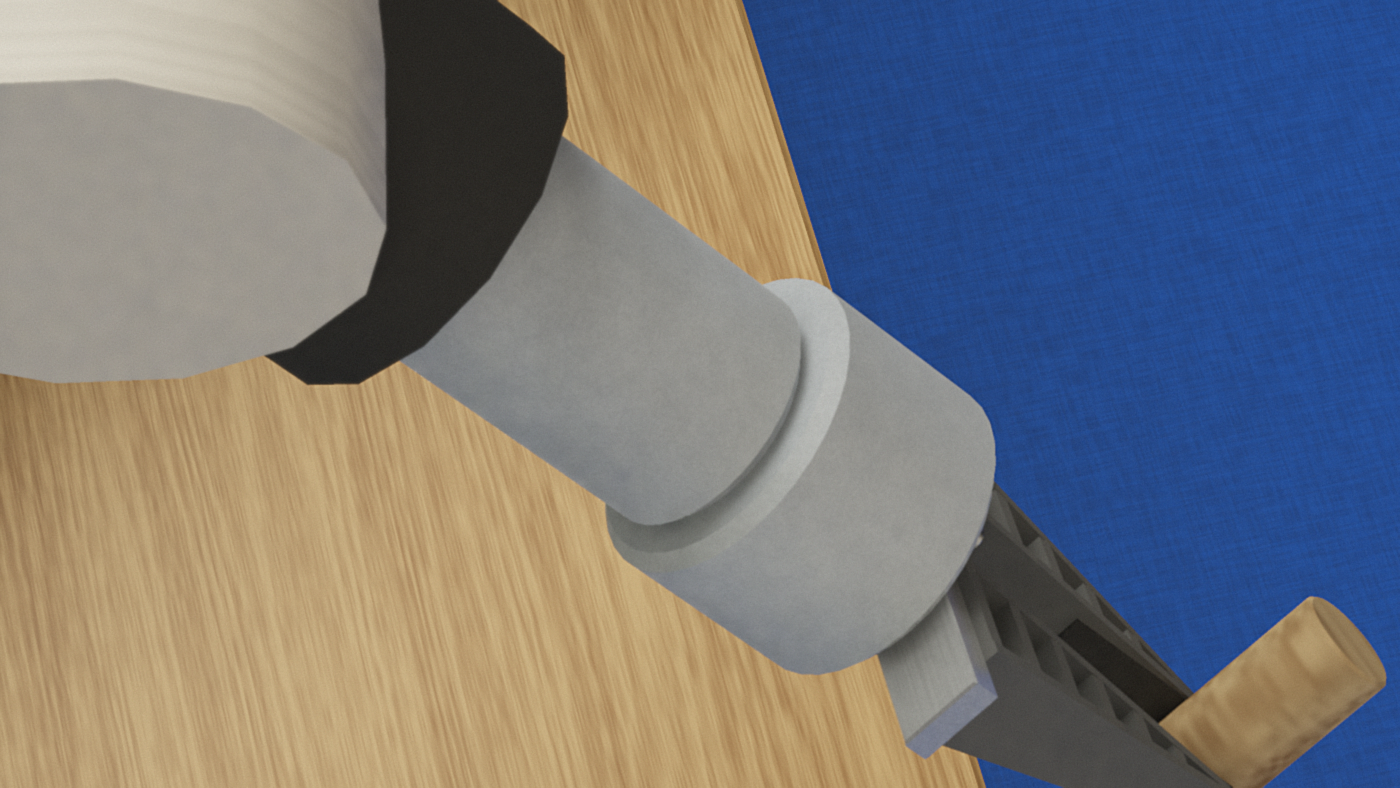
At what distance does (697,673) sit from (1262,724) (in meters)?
0.179

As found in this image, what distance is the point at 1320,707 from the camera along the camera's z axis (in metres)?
0.805

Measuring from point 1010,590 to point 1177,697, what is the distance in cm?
4.4

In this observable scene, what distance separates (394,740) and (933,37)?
3.212 feet

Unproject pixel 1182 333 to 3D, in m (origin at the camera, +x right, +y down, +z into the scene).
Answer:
(0.199, -0.025, 1.814)

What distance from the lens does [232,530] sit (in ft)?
3.179

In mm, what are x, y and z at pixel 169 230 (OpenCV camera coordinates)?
(-79, -24, 659)

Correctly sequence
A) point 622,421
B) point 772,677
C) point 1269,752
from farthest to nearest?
point 772,677, point 1269,752, point 622,421

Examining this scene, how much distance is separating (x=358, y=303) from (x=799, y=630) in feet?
0.361

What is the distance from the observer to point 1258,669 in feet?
2.651

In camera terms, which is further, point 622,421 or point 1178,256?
point 1178,256

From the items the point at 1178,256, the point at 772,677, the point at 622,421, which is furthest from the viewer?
the point at 1178,256

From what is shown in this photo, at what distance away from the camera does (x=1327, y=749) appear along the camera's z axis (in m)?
1.726

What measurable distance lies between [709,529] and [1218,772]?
128mm

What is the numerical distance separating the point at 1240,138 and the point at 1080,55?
7.8 cm

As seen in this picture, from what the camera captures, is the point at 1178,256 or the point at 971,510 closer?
the point at 971,510

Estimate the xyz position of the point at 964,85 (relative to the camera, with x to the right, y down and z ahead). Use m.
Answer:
(0.112, -0.131, 1.872)

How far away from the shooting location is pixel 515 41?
2.296 ft

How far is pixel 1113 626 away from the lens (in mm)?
817

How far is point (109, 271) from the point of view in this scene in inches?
26.33

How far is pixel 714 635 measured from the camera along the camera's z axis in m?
0.957

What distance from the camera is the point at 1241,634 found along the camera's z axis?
1749 millimetres

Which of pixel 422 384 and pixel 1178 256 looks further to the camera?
pixel 1178 256
